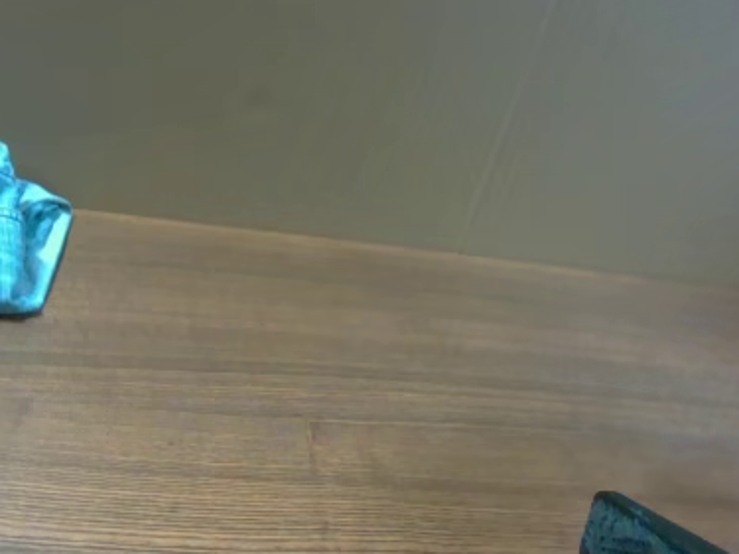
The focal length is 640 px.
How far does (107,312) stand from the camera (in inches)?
16.91

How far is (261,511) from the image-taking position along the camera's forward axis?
1.026 feet

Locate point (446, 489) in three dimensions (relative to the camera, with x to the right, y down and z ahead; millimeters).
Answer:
(41, 119, 362)

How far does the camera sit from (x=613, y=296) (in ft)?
2.18

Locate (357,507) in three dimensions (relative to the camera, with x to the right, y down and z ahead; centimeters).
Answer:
(-0.7, 12.0, 33.2)

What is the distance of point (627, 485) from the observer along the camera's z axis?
40.6cm

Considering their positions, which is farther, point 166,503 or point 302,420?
point 302,420

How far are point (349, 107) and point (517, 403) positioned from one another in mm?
289

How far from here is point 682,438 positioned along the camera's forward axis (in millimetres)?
468

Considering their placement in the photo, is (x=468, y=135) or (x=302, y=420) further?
(x=468, y=135)

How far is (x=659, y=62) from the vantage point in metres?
0.61

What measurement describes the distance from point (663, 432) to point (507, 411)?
0.370 ft

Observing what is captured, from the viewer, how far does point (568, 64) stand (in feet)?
1.95

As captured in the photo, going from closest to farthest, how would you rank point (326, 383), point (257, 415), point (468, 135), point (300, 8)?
1. point (257, 415)
2. point (326, 383)
3. point (300, 8)
4. point (468, 135)

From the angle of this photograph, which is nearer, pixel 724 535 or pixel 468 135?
pixel 724 535

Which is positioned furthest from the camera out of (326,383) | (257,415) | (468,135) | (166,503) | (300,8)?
(468,135)

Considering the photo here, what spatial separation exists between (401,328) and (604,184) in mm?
289

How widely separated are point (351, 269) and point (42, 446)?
32.7 cm

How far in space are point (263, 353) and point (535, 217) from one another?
355 mm

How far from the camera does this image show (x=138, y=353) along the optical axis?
1.306 ft

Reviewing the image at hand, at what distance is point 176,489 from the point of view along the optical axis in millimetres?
309

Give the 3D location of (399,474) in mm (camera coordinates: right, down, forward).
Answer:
(15, 111, 363)

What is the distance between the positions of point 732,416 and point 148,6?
1.791 ft
